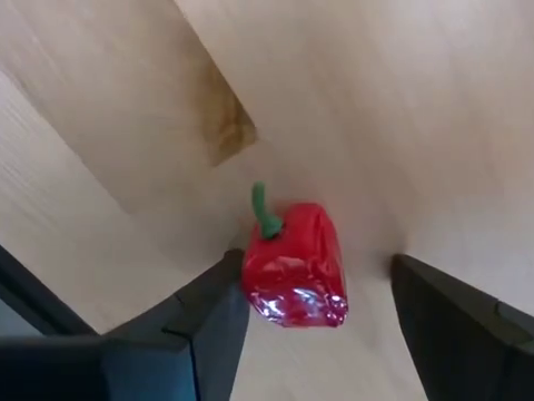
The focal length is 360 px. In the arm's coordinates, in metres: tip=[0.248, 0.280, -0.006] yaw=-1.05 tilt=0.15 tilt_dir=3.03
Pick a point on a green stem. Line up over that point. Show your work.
Green stem: at (269, 221)
Where the gripper would land: (326, 264)
Error right in the picture ≈ -0.015 m
Error up in the picture ≈ 0.022 m
Picture right, in the arm's axes = (cos(yaw), sin(yaw)) = (cos(-1.05), sin(-1.05)) = (0.498, -0.867)
Picture up, in the arm's axes = (-sin(yaw), cos(yaw)) = (0.867, 0.498)
Move = error right × picture right + error up × picture up = -0.015 × (0.498, -0.867) + 0.022 × (0.867, 0.498) = (0.012, 0.024) m
New position = tip + move = (0.248, 0.280) + (0.012, 0.024) = (0.260, 0.304) m
Length of the move = √(0.012² + 0.024²) = 0.027 m
Lined up before moving (within 0.02 m)? 0.027 ≥ 0.02, so no
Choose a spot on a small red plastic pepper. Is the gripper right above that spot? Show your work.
Small red plastic pepper: at (292, 277)
Where the gripper would land: (326, 264)
Error right in the picture ≈ -0.009 m
Error up in the picture ≈ 0.015 m, after correcting for the viewing angle (in raw pixels, the point is below the landing spot)
Picture right, in the arm's axes = (cos(yaw), sin(yaw)) = (cos(-1.05), sin(-1.05)) = (0.498, -0.867)
Picture up, in the arm's axes = (-sin(yaw), cos(yaw)) = (0.867, 0.498)
Move = error right × picture right + error up × picture up = -0.009 × (0.498, -0.867) + 0.015 × (0.867, 0.498) = (0.009, 0.015) m
New position = tip + move = (0.248, 0.280) + (0.009, 0.015) = (0.257, 0.295) m
Length of the move = √(0.009² + 0.015²) = 0.017 m
Lined up (within 0.02 m)? 0.017 < 0.02, so yes
